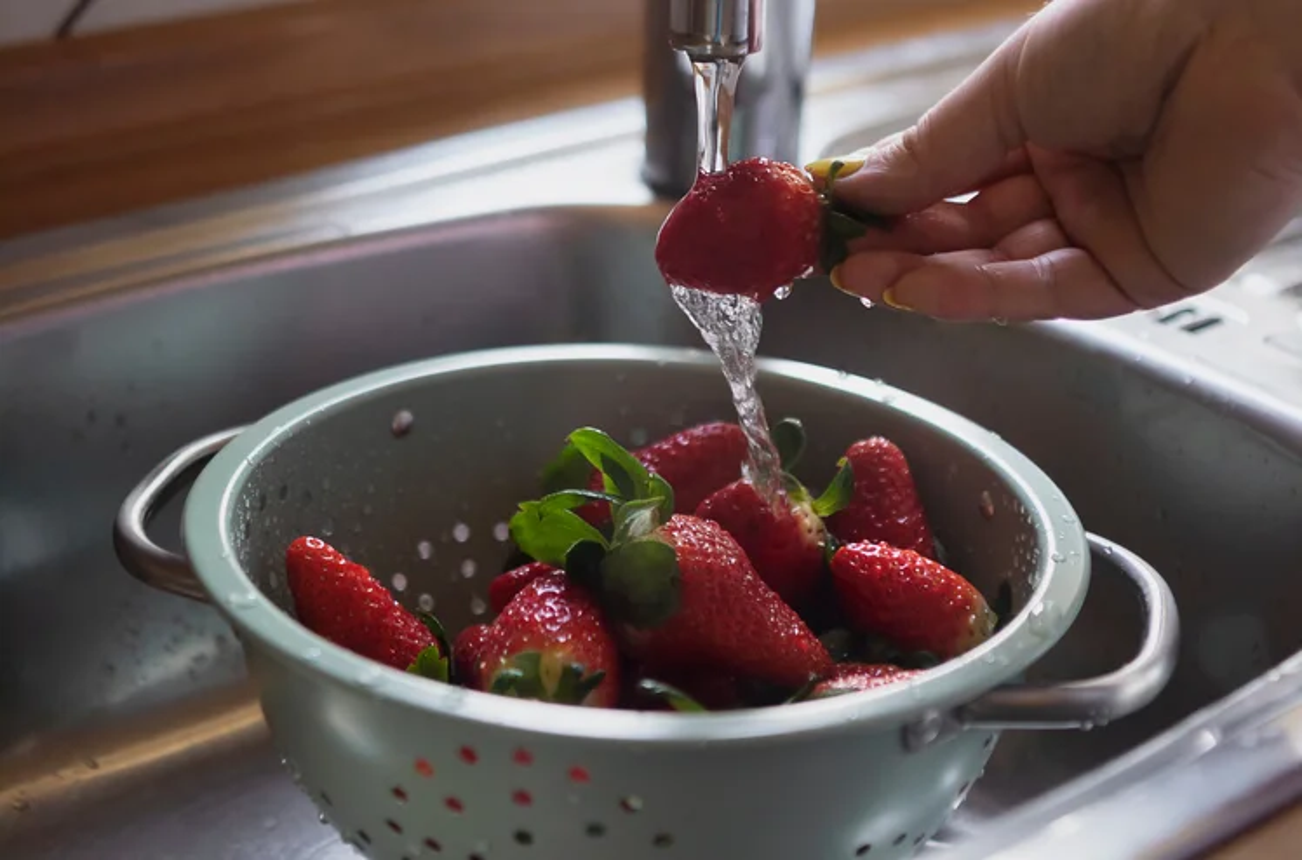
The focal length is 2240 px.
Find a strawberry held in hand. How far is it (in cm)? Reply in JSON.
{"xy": [752, 230], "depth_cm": 53.3}
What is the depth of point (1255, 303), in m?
0.693
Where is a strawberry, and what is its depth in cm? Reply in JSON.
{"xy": [667, 575], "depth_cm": 51.5}
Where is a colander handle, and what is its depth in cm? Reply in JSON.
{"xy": [1100, 688], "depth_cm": 46.7}
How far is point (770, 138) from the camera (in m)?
0.728
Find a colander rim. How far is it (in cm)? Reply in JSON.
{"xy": [594, 721], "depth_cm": 44.9}
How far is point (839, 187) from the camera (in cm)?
56.9
